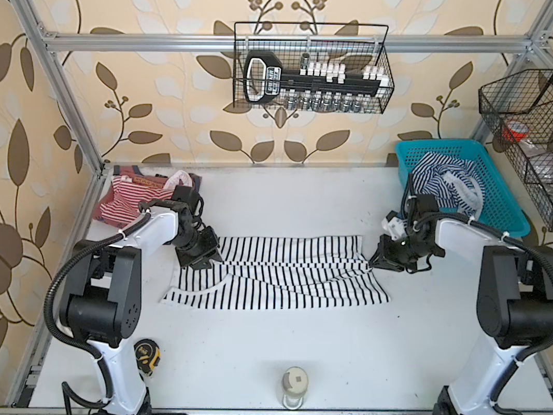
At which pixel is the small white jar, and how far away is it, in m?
(295, 379), 0.722 m
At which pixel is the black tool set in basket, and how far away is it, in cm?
(314, 85), 85.0 cm
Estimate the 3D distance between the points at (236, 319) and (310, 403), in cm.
24.7
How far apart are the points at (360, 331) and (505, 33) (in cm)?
80.2
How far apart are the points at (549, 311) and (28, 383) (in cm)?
98.8
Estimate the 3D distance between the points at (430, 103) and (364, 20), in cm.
33.9
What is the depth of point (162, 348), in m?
0.869
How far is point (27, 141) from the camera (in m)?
0.914
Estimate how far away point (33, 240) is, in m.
0.934
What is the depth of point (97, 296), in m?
0.524
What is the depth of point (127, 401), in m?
0.624
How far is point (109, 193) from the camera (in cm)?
111.9
